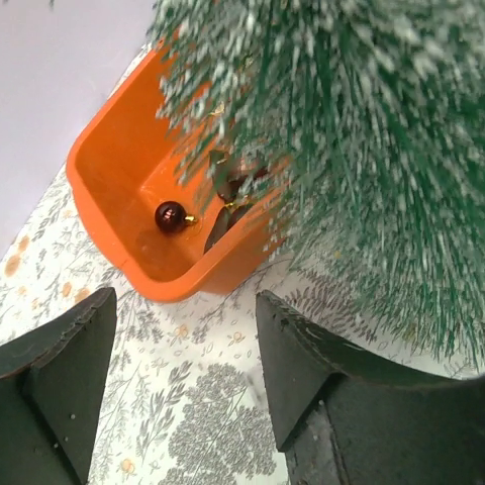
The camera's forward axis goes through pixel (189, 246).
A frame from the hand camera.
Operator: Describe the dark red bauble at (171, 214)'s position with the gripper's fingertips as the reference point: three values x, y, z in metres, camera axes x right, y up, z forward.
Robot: (-0.019, 0.055, 0.296)
